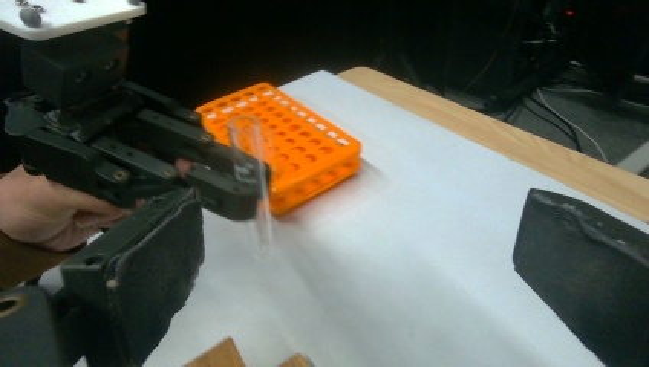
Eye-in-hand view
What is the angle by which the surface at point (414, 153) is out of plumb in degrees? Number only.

90

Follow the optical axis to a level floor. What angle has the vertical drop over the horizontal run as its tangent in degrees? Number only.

41

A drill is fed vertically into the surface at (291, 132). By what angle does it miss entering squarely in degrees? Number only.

1

